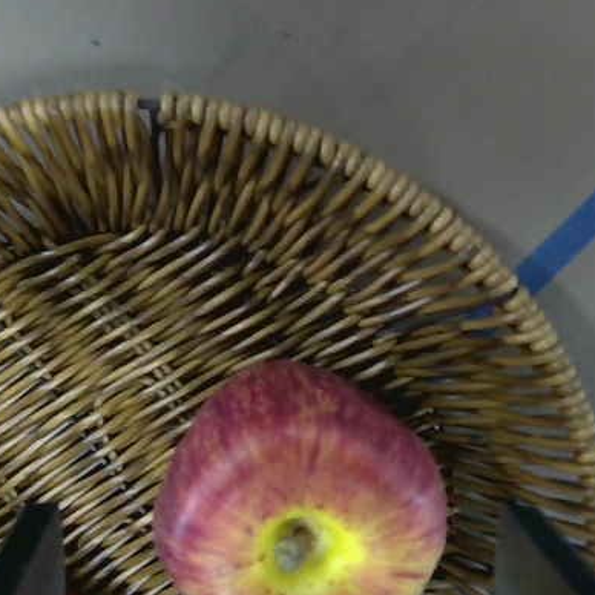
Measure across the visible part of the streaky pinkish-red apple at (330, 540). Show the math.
True size ≈ 6.2 cm
Endpoints: (177, 450), (420, 593)
Size in the image = √((420 − 177)² + (593 − 450)²) = 282 px
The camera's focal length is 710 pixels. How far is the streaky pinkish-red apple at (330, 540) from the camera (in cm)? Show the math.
Depth = focal length × true size ÷ size in the image = 710 × 6.2 ÷ 282 = 15.6 cm
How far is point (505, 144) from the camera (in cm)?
19.7
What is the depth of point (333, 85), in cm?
19.6
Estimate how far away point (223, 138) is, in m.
0.174
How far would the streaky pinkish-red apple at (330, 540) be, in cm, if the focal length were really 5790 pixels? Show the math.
Depth = focal length × true size ÷ size in the image = 5790 × 6.2 ÷ 282 = 127.3 cm
